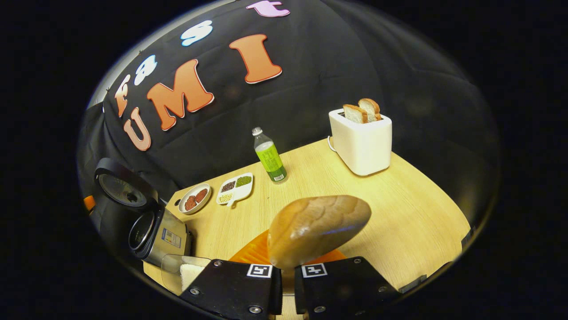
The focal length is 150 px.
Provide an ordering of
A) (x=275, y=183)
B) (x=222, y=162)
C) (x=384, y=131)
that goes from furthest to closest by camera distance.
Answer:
(x=222, y=162)
(x=275, y=183)
(x=384, y=131)

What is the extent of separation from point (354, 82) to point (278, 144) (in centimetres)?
50.7

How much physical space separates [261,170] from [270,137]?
176 mm

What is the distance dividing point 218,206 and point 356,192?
454 mm

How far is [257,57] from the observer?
1.380 ft

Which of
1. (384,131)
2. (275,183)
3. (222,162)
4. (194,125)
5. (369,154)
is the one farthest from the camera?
(222,162)

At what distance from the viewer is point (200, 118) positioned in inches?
21.16

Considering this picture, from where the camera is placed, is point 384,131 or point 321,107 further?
point 321,107

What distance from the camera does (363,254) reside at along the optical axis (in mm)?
168

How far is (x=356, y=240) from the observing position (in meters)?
0.201

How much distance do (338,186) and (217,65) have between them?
693 millimetres

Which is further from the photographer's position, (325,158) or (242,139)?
(242,139)

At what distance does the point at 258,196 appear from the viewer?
0.432 metres

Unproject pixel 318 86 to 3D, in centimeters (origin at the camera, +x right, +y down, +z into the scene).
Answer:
(14.3, -37.1, 51.3)

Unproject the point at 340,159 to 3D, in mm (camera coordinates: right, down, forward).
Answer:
(184, -11, 444)

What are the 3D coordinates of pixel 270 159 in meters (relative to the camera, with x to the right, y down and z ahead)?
(-0.041, -0.009, 0.404)

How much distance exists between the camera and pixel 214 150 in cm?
63.4

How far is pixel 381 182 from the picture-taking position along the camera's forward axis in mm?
293

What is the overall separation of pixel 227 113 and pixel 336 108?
0.484 meters

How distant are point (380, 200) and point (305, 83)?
55.0 centimetres

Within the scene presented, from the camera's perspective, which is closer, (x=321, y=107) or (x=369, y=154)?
(x=369, y=154)

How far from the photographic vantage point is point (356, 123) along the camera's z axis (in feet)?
0.902

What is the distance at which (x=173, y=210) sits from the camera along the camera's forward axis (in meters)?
0.540
